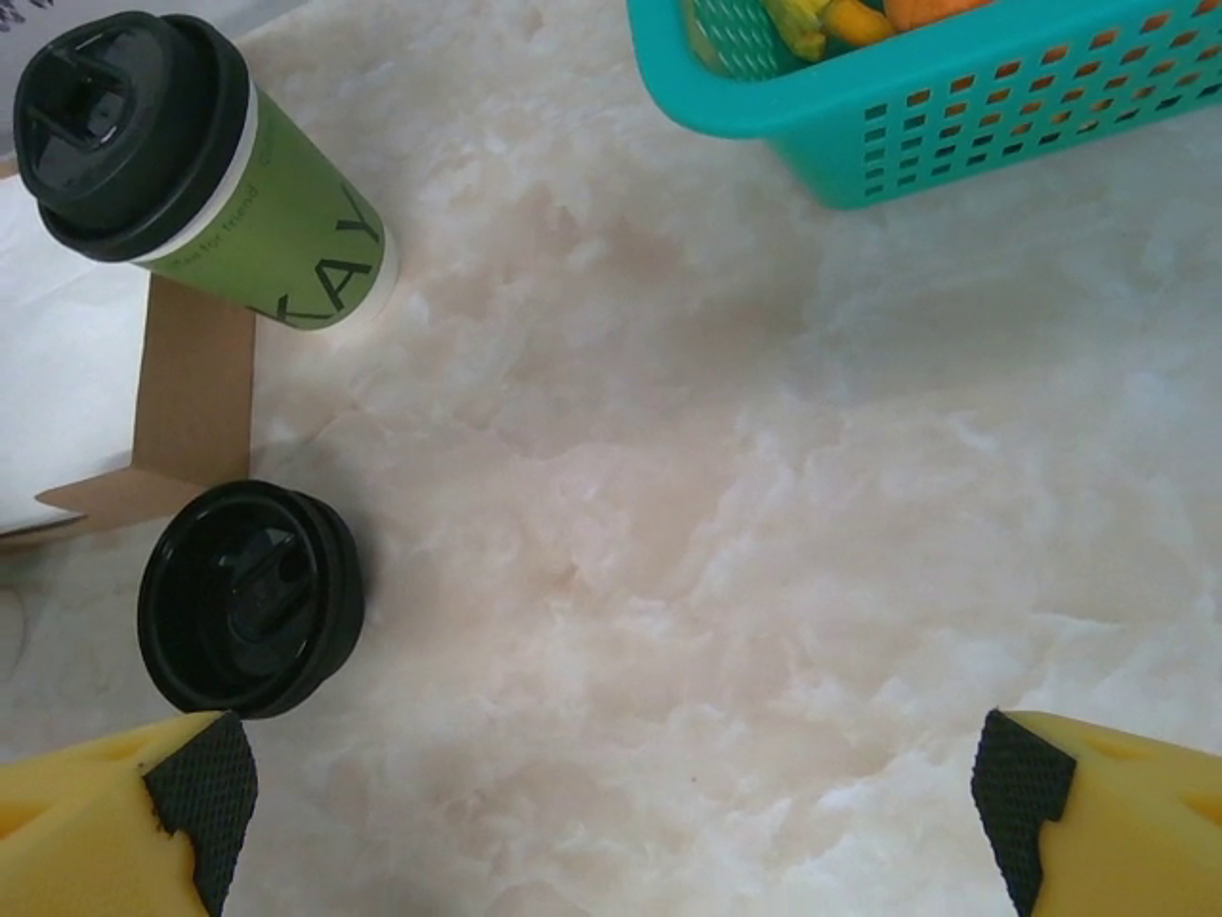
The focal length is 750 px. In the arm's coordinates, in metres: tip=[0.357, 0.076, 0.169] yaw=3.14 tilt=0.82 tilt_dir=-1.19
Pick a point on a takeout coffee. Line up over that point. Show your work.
Takeout coffee: at (201, 182)
Going straight down, the gripper lands at: (800, 713)
Gap right in the image ≈ -0.156 m
Gap up in the image ≈ 0.163 m
Image right, in the arm's axes = (cos(yaw), sin(yaw)) = (cos(3.14), sin(3.14)) = (-1.000, 0.002)
Image up, in the arm's axes = (-sin(yaw), cos(yaw)) = (-0.002, -1.000)
Move = gap right × image right + gap up × image up = -0.156 × (-1.000, 0.002) + 0.163 × (-0.002, -1.000) = (0.156, -0.163) m
Target = tip + move = (0.357, 0.076) + (0.156, -0.163) = (0.513, -0.087) m
Distance to move = √(0.156² + (-0.163)²) = 0.226 m
Lined up already (within 0.02 m)? 0.226 ≥ 0.02, so no
